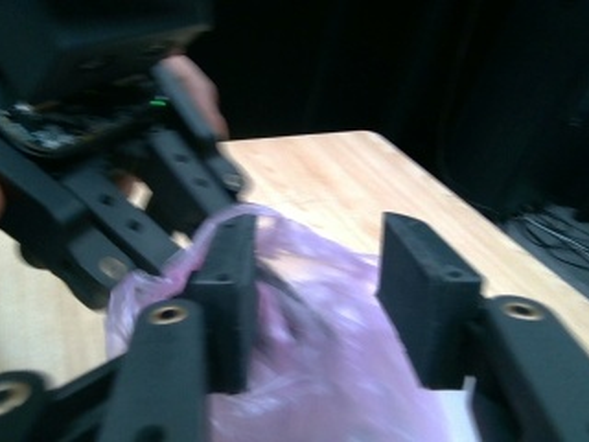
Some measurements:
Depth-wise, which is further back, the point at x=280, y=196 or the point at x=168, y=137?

point at x=280, y=196

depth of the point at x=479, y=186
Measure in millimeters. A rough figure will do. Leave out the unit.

1601

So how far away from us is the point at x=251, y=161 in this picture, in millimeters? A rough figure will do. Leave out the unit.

541

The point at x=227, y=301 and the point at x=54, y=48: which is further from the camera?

point at x=54, y=48

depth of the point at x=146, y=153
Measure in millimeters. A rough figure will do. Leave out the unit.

132

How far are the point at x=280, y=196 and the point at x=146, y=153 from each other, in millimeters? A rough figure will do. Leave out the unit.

362

